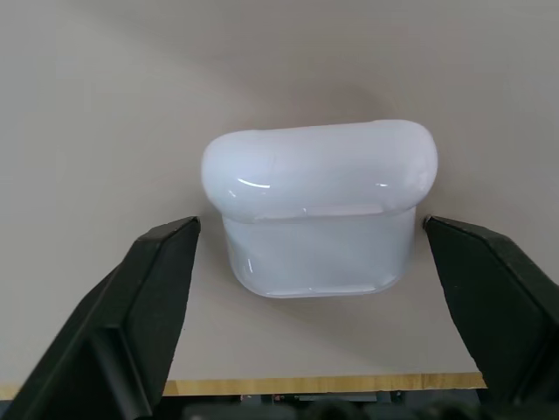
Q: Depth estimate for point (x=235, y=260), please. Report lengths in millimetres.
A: approx. 96 millimetres
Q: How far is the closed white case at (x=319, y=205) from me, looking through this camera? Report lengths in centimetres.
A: approx. 7.6 centimetres
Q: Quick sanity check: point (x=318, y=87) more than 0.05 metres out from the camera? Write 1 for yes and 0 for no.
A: 1
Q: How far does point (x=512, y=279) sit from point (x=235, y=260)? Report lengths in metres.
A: approx. 0.065 metres
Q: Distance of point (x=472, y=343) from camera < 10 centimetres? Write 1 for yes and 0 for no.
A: 1
